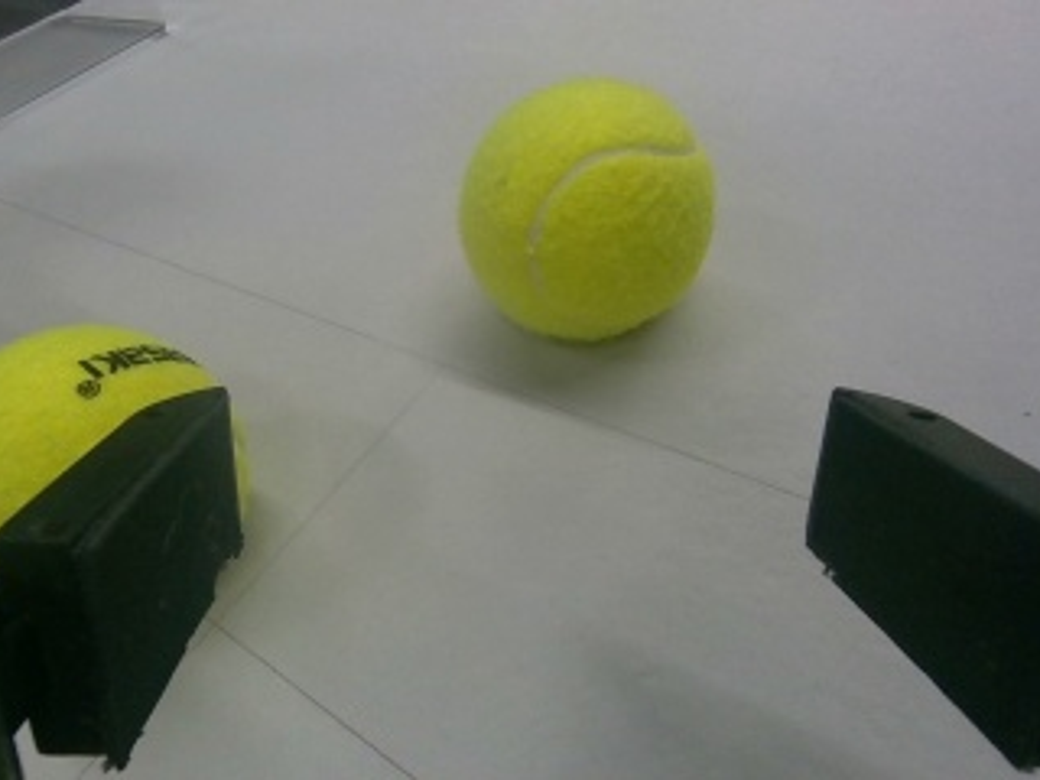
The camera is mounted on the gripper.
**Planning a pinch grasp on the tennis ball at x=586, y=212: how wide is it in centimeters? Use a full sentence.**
The breadth of the tennis ball at x=586, y=212 is about 6.2 centimetres.

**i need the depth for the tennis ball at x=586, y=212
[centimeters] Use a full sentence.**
Measured from the camera, the tennis ball at x=586, y=212 is 16.1 centimetres away.

